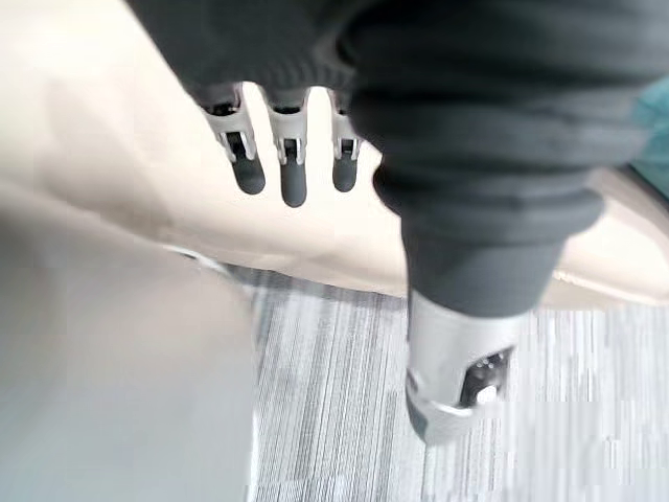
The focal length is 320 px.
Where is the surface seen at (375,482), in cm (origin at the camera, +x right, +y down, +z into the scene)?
(7.2, 46.9, 66.0)

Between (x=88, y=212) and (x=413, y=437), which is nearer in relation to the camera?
(x=88, y=212)

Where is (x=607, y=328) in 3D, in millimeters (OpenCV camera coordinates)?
(1000, 265, 1181)

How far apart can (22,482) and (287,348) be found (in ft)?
1.711

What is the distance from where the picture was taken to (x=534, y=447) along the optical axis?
896 mm

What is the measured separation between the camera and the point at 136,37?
0.592 ft

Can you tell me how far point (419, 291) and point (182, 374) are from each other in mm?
135

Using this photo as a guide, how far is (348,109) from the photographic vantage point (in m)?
0.063

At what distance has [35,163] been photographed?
0.686 feet

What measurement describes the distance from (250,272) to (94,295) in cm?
44.8

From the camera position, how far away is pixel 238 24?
0.061 m

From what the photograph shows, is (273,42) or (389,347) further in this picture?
(389,347)

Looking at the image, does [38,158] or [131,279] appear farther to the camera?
[38,158]

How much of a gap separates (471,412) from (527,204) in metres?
0.066

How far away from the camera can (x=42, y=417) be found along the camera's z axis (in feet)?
0.329

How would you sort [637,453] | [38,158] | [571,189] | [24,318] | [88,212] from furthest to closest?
1. [637,453]
2. [88,212]
3. [38,158]
4. [24,318]
5. [571,189]

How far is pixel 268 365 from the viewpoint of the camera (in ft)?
1.883

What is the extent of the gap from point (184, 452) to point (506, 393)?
0.936 meters

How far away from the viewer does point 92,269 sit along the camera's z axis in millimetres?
145

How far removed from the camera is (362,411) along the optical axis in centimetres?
66.3

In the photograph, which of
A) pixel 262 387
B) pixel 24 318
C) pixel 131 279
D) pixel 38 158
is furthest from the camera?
pixel 262 387

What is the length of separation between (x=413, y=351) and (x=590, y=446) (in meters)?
1.371

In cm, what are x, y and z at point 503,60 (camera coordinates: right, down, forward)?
(2.1, -2.5, 4.1)
